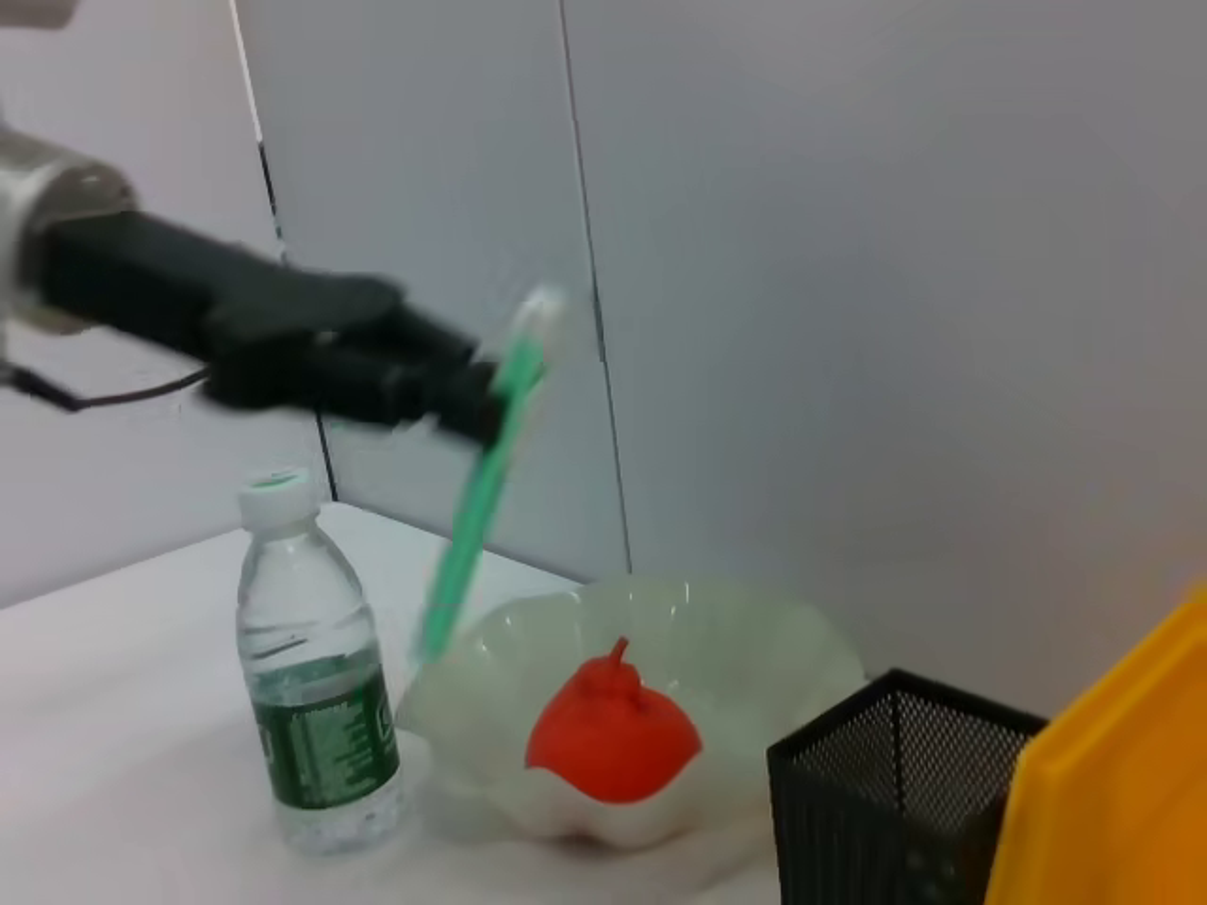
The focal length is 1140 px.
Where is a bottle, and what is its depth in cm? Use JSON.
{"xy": [308, 636], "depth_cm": 50.3}
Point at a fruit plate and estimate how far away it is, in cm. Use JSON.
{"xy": [751, 660], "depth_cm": 60.5}
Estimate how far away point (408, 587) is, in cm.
83.6
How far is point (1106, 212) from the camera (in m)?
0.46
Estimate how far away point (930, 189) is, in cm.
51.1
